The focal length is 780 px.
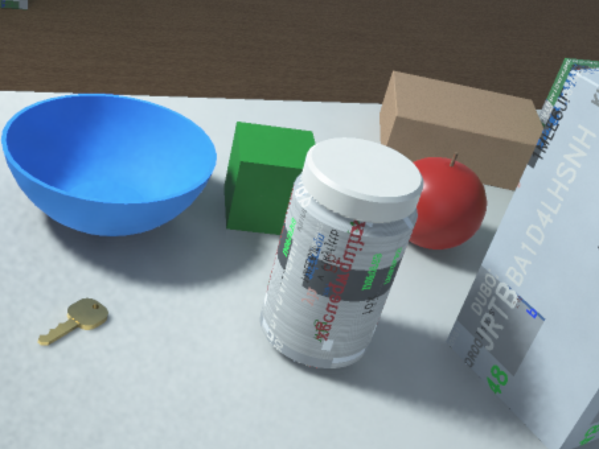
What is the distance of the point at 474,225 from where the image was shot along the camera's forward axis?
1.741ft

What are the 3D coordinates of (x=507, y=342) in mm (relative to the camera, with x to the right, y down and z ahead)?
(111, 64, 437)

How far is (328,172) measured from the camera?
0.38 meters

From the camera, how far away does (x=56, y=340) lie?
0.40m

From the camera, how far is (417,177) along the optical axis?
1.288ft

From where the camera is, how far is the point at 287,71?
9.029ft

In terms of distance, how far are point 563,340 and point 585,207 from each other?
69 millimetres

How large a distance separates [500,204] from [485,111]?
0.273 feet

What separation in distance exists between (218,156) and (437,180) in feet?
0.56

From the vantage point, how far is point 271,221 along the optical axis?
1.715 ft

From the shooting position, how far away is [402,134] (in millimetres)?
631

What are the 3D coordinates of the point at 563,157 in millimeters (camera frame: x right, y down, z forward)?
(125, -32, 390)

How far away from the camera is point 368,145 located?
1.344 feet

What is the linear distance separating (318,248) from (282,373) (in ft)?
0.26

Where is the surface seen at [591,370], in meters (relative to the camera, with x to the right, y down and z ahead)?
(0.140, 0.071, 0.394)

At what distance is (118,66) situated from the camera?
2509mm
